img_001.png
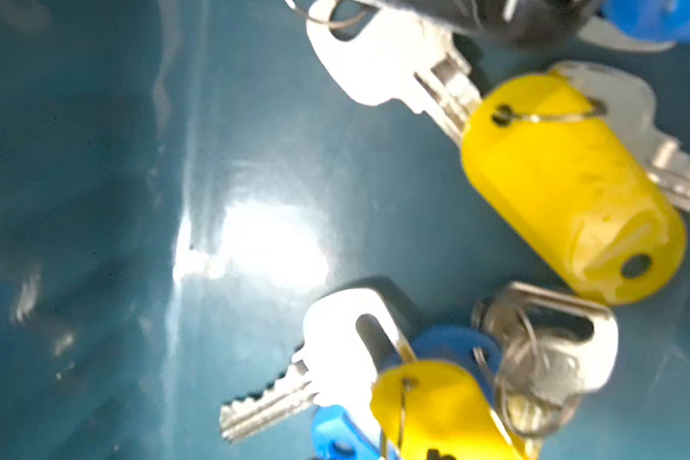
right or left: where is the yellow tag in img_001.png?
right
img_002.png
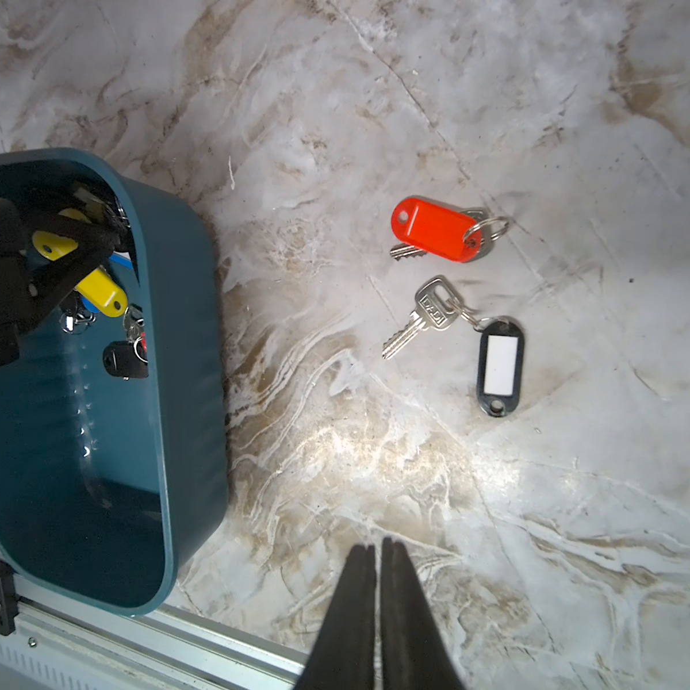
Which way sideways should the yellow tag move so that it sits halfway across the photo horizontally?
right
